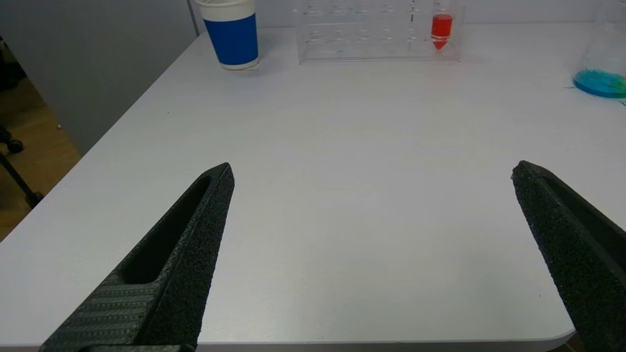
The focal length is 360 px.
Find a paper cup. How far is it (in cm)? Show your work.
Location: (228, 15)
Edge pixels: (208, 31), (255, 28)
Apparent size = sqrt((255 - 208)**2 + (31 - 28)**2) = 47 px
Physical size ~ 6.3 cm
Depth = focal length * physical size / apparent size = 360 * 6.3 / 47 = 48.3 cm
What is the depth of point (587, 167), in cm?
33.1
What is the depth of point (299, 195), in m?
0.312
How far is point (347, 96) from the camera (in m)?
0.447
